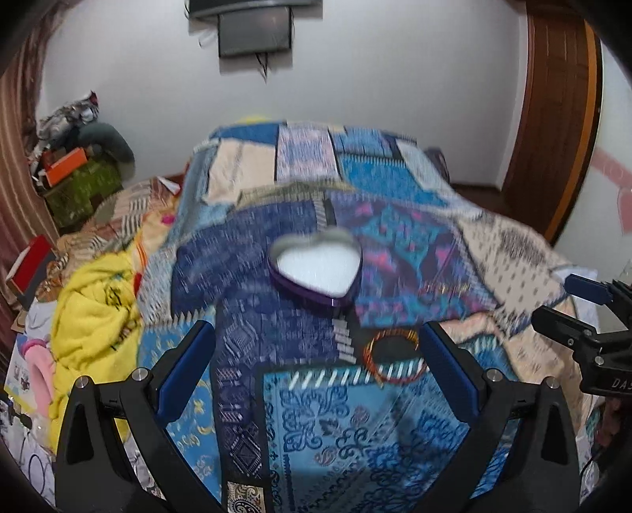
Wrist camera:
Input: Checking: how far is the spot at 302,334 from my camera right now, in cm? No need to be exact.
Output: 21
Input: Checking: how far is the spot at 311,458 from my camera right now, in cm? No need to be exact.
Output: 12
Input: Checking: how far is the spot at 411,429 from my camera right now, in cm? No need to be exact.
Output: 14
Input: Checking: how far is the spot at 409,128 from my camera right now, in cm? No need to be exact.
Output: 140
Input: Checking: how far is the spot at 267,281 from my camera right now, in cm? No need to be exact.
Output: 26
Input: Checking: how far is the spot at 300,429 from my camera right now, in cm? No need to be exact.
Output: 14
